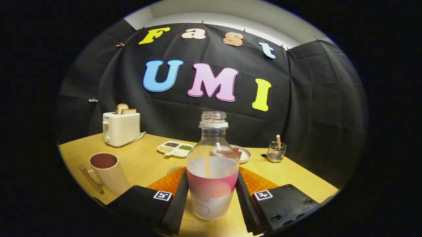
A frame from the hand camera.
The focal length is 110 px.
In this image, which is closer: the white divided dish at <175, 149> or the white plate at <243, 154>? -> The white divided dish is in front.
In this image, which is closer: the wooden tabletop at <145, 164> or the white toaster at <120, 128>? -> The wooden tabletop is in front.
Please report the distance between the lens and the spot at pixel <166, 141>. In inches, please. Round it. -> Estimated at 20 in.
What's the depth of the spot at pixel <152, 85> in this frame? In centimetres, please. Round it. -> Around 65 cm.
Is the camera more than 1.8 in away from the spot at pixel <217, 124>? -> Yes
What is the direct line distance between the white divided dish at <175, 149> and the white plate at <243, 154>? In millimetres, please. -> Looks like 313 mm.
